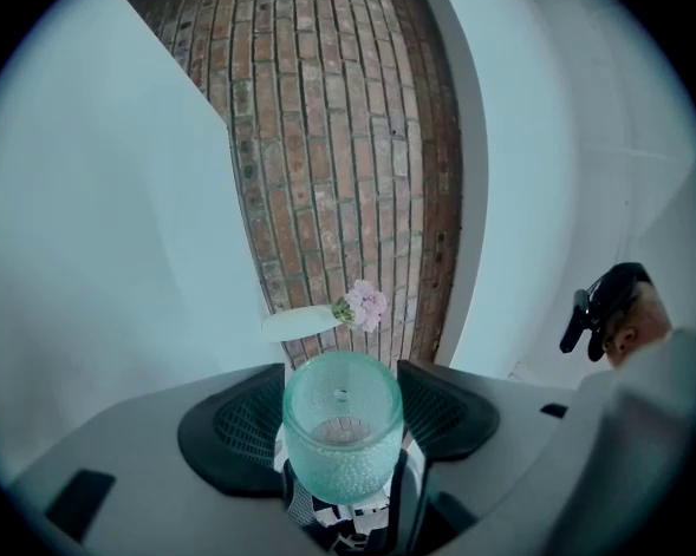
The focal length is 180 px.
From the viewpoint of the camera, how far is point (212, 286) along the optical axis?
0.216 meters

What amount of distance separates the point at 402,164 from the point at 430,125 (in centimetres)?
18.6

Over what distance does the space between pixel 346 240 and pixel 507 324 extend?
1.019m

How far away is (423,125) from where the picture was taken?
43.4 centimetres

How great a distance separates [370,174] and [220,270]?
0.433 m

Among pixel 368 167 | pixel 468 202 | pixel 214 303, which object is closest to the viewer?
pixel 214 303

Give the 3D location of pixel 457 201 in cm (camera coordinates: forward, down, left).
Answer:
(56.7, -28.2, -40.2)

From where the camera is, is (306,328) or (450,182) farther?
(450,182)

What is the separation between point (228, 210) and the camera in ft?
1.016

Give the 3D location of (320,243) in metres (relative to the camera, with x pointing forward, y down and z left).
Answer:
(0.482, -0.095, 0.075)

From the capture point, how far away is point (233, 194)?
0.341 metres

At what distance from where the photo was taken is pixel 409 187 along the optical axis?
1.636ft

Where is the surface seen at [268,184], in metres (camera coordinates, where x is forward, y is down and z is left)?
(0.383, -0.228, 0.191)

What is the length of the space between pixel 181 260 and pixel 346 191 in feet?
1.334

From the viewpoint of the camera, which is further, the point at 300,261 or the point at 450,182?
the point at 450,182

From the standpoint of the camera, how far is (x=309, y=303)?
535 millimetres

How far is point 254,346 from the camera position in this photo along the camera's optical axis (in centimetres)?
32.2

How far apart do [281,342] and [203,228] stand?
17.93 inches

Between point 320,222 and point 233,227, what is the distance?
0.217 metres

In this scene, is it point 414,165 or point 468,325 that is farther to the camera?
point 468,325

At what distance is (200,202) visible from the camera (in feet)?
0.658

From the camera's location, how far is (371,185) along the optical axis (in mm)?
464

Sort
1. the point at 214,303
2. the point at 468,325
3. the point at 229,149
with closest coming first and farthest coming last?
1. the point at 214,303
2. the point at 229,149
3. the point at 468,325
